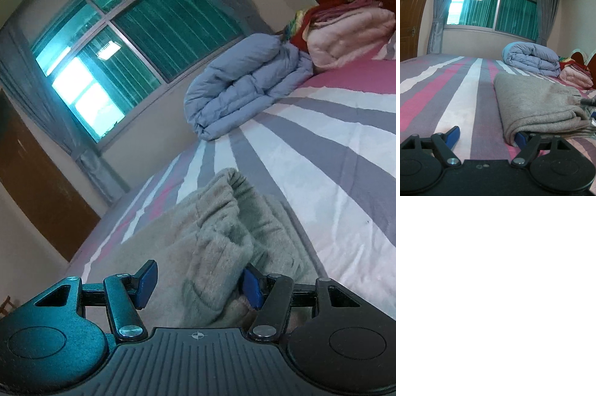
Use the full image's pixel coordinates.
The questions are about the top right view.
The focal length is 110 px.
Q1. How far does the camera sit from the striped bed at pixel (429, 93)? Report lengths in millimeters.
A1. 223 mm

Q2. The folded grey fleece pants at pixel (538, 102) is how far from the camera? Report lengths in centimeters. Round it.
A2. 17 cm

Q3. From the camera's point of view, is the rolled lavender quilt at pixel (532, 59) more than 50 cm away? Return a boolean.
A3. True

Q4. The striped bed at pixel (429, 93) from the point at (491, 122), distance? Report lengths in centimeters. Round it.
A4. 16 cm

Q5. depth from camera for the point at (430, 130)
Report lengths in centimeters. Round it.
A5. 13 cm

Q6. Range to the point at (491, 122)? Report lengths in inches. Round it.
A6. 7 in

